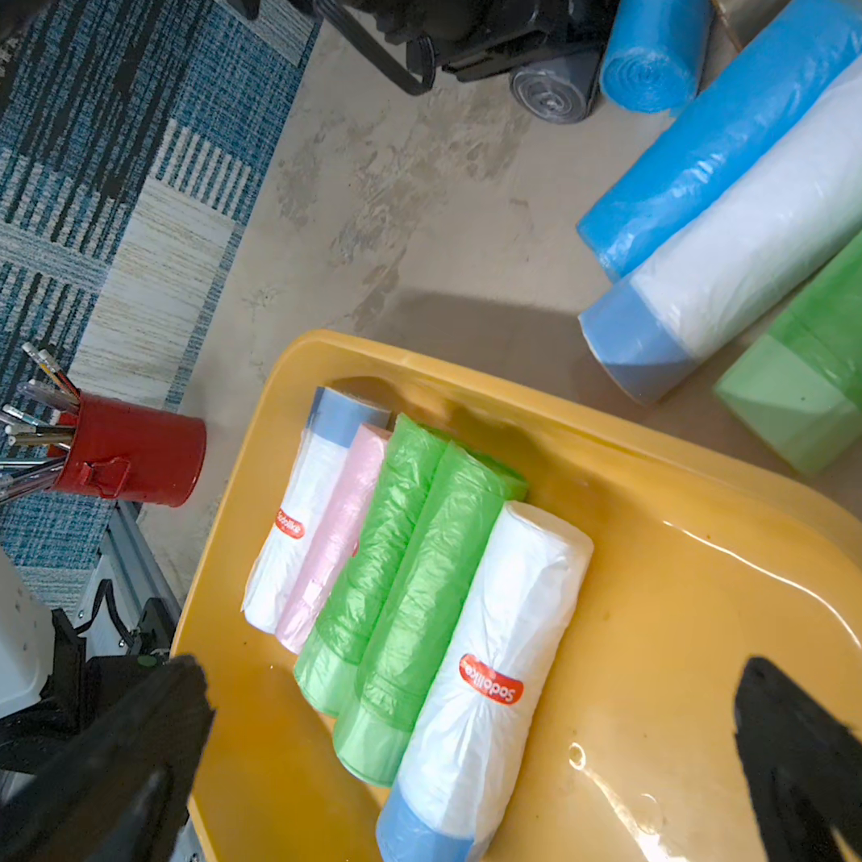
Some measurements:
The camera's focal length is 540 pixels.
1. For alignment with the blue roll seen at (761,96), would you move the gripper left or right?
right
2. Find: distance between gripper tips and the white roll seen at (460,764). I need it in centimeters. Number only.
15.3
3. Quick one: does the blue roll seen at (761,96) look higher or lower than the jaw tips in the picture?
higher
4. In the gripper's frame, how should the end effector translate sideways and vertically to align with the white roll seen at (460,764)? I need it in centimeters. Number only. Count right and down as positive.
(-0.5, 13.7)
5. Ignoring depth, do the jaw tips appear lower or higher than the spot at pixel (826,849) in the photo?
higher
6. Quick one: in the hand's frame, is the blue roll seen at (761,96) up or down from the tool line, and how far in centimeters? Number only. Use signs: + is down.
-8.6
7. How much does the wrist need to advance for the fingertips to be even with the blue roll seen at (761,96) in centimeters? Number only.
17.5
